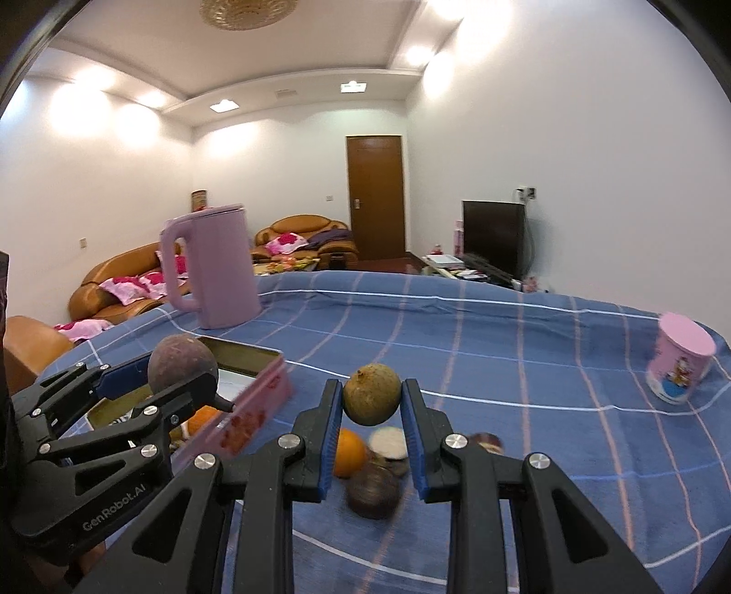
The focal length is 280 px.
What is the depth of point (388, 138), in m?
3.83
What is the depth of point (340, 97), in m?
3.40
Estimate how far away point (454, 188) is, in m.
2.48
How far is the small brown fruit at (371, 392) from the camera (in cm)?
11.7
